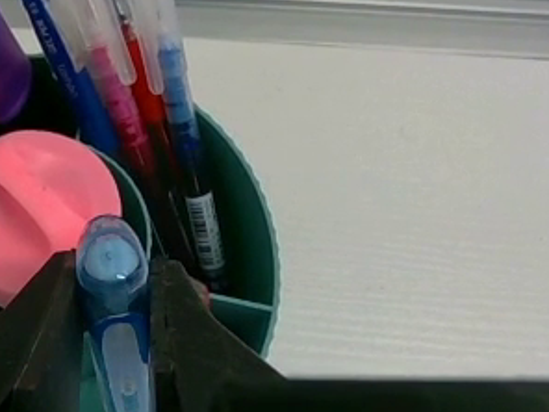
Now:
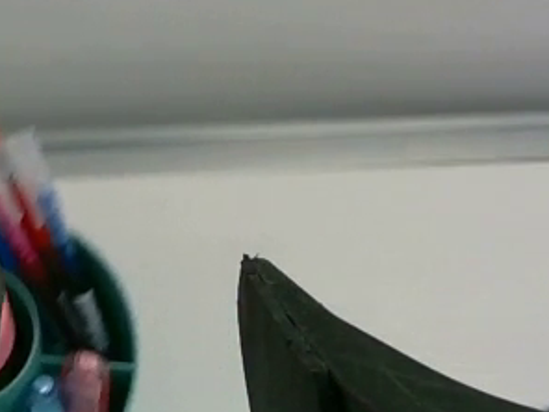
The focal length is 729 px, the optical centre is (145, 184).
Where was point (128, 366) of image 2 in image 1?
[264, 308]
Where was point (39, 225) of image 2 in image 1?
[157, 89]
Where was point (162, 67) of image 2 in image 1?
out of view
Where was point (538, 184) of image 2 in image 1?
out of view
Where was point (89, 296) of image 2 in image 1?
[208, 200]
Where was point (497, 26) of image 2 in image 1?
out of view
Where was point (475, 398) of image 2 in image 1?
on the gripper
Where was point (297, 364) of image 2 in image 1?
on the gripper
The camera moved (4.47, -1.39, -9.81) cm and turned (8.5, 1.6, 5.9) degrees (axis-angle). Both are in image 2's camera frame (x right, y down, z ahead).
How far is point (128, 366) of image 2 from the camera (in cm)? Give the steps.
In image 1: (264, 308)
Lens distortion: small
Without the rotation = (264, 308) rotated by (-8.5, -1.6, -5.9) degrees = (265, 410)
Disparity in x = 265 - 128 = 137 px
Pixels from centre = 265 - 145 = 120 px
Depth = (focal length * move right - pixels from centre * move ahead) / disparity = (729 * 4.47 - 120 * (-9.81)) / 137 = (3258.63 - (-1177.2)) / 137 = 4435.83 / 137 = 32.4 cm
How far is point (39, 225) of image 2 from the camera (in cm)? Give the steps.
In image 1: (157, 89)
Lens distortion: small
Without the rotation = (157, 89) rotated by (-8.5, -1.6, -5.9) degrees = (132, 198)
Disparity in x = 132 - 39 = 93 px
Pixels from centre = 132 - 145 = -13 px
Depth = (focal length * move right - pixels from centre * move ahead) / disparity = (729 * 4.47 - (-13) * (-9.81)) / 93 = (3258.63 - 127.53) / 93 = 3131.1 / 93 = 33.7 cm
